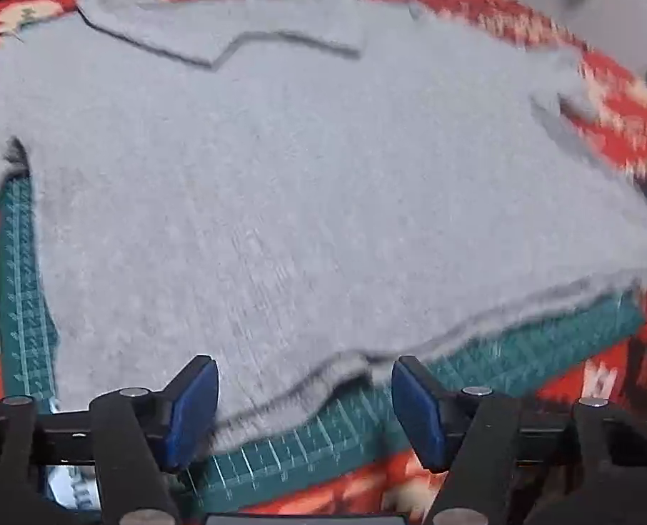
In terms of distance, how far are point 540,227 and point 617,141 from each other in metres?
0.187

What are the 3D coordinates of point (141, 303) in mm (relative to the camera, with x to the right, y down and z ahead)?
(-70, 16, 195)

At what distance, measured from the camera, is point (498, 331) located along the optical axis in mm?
220

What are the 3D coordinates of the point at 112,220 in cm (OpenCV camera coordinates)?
(-9.3, -1.8, 22.3)

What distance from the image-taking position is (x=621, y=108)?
441 millimetres

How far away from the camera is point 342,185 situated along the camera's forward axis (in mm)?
266

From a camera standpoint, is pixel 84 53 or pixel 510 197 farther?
pixel 84 53

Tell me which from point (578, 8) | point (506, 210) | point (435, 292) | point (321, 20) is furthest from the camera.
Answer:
point (578, 8)

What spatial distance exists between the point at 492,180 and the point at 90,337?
0.226m

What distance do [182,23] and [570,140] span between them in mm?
321

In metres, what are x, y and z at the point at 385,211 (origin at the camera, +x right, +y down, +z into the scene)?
(0.030, -0.025, 0.257)

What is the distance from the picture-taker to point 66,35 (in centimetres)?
37.3

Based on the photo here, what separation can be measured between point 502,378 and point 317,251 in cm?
9.5

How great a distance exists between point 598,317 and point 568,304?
0.018 m

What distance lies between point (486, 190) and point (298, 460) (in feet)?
0.607

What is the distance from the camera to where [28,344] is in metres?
0.178

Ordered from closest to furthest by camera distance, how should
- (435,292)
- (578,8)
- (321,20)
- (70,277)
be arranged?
(70,277) → (435,292) → (321,20) → (578,8)

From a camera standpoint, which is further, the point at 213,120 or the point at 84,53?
the point at 84,53

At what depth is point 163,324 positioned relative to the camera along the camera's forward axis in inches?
7.53

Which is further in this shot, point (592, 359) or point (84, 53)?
point (84, 53)

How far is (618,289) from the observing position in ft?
0.827

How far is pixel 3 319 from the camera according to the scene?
18.3 centimetres

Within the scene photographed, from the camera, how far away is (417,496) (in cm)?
16.5
